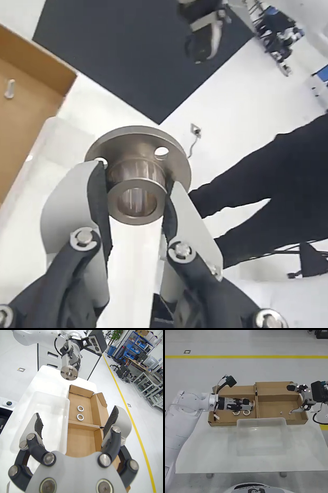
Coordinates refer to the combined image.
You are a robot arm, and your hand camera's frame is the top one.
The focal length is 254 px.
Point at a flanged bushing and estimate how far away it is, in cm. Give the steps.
Position in the image: (143, 151)
Edges: (108, 187), (184, 152)
Span in pixels = sqrt((184 - 108)^2 + (187 - 152)^2) = 84 px
Physical span ≈ 4.1 cm
Distance from the camera = focal length * physical span / span in pixels = 254 * 4.1 / 84 = 12.4 cm
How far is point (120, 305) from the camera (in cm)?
40.8
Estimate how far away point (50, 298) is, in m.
0.07
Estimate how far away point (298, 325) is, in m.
0.35
